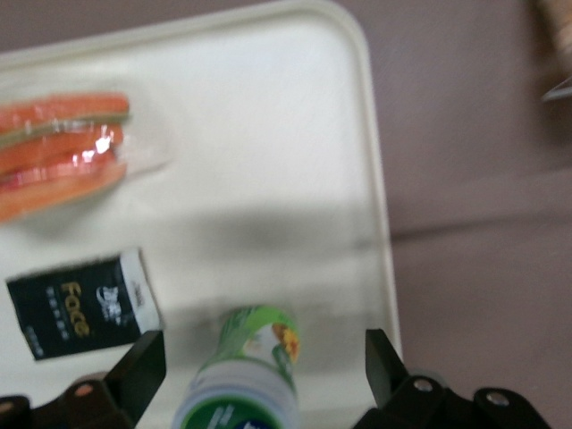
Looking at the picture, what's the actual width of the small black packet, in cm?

Roughly 5.1 cm.

